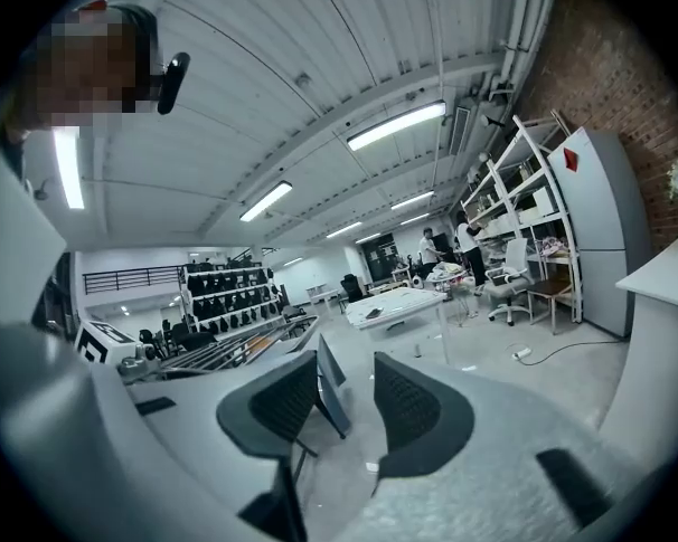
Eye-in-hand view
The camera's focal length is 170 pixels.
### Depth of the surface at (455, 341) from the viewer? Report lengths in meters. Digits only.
1.61

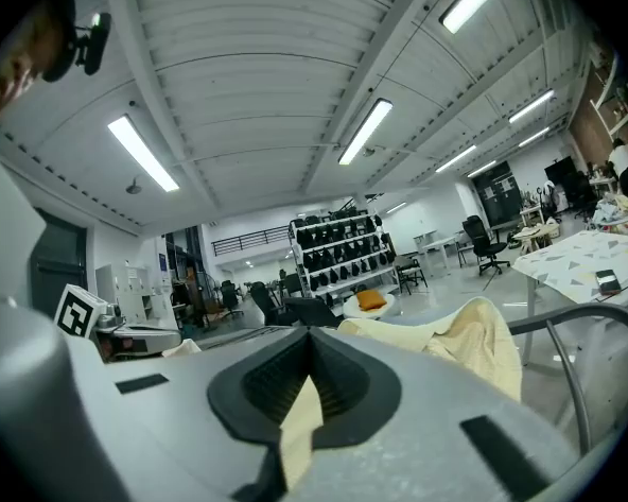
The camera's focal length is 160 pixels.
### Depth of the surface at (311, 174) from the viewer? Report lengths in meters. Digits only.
2.88

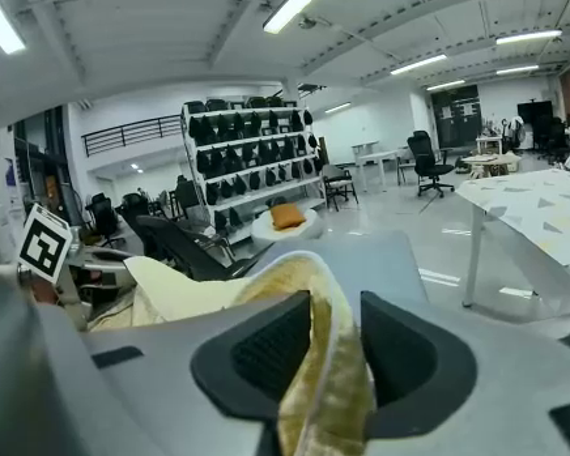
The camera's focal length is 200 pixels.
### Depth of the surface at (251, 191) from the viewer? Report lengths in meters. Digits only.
2.87

